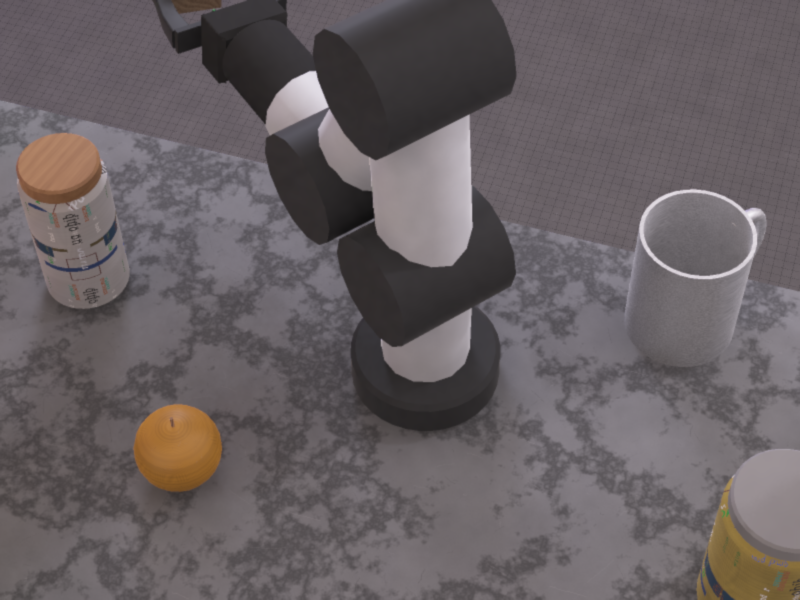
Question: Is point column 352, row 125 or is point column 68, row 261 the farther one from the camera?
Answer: point column 68, row 261

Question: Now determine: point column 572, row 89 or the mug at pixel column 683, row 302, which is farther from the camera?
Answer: point column 572, row 89

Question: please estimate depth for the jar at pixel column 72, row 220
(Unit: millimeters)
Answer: about 1218 millimetres

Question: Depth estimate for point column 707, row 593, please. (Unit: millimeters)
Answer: about 1110 millimetres

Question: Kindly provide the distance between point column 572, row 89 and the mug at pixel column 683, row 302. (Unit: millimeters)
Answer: about 1606 millimetres

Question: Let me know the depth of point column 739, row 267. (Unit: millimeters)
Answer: about 1186 millimetres

